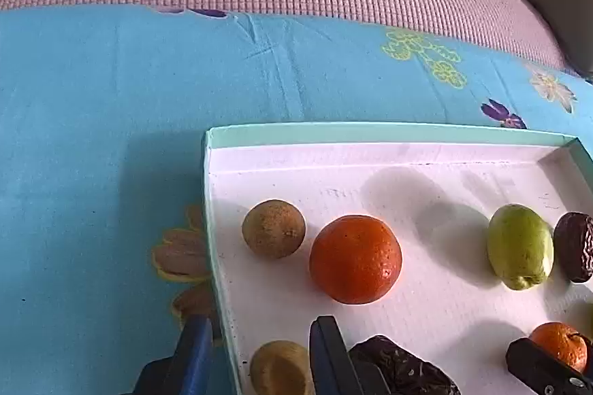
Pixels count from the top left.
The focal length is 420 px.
Q: Does the left half of the photo contain less or more of the tray seen at <436, 181> than the right half?
A: Less.
Q: Suppose the image were accidentally flipped top-to-bottom. On which side of centre would the tray seen at <436, 181> then be, left or right?
A: Right.
